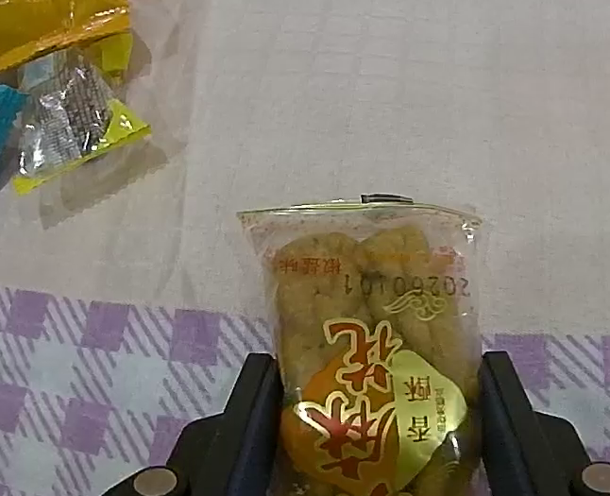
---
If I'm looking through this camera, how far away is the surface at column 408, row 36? About 0.156 m
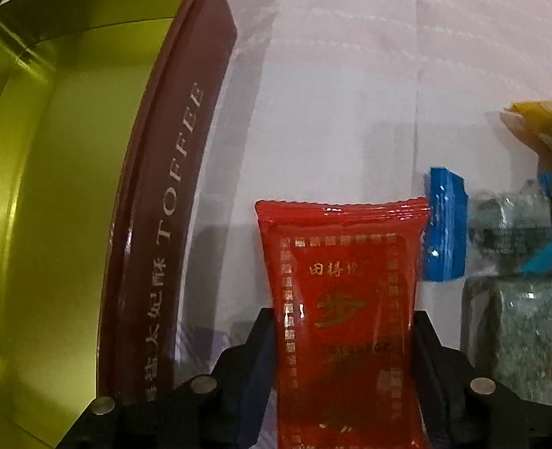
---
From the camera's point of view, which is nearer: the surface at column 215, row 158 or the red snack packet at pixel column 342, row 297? The red snack packet at pixel column 342, row 297
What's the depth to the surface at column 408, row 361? About 0.097 m
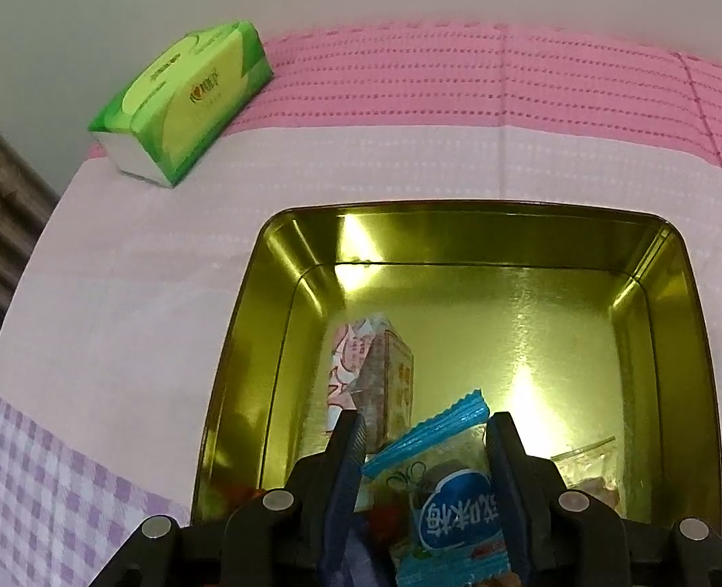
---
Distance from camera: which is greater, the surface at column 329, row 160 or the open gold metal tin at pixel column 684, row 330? The surface at column 329, row 160
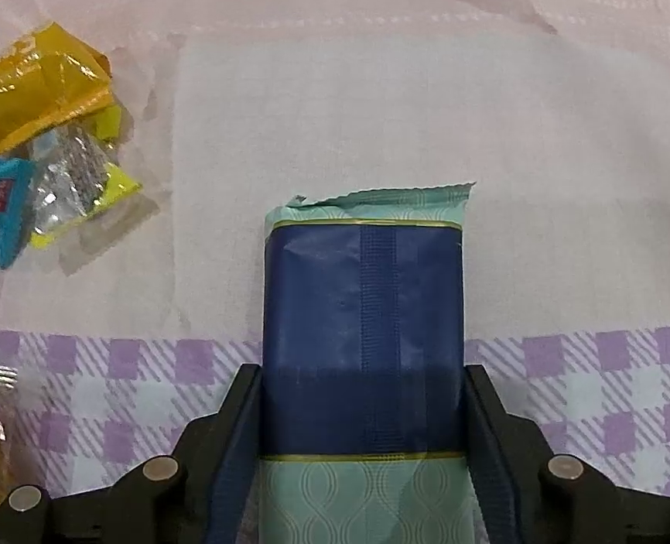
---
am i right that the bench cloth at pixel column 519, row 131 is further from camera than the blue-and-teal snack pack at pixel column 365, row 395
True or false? True
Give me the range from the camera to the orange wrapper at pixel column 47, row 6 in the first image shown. About 0.146 m
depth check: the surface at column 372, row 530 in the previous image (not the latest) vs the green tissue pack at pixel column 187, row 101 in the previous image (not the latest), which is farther The green tissue pack at pixel column 187, row 101 in the previous image (not the latest)
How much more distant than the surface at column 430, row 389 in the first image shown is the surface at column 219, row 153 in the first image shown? About 0.051 m
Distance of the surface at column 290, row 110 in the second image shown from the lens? About 0.131 m
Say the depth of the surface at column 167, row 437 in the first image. About 0.116 m
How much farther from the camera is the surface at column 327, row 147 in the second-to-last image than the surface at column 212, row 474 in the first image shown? 0.173 m
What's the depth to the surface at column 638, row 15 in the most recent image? About 0.160 m
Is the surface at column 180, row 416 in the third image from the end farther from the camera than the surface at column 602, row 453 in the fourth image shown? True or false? False
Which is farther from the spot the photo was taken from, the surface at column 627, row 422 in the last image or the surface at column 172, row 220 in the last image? The surface at column 172, row 220 in the last image
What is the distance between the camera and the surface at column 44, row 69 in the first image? About 0.142 m
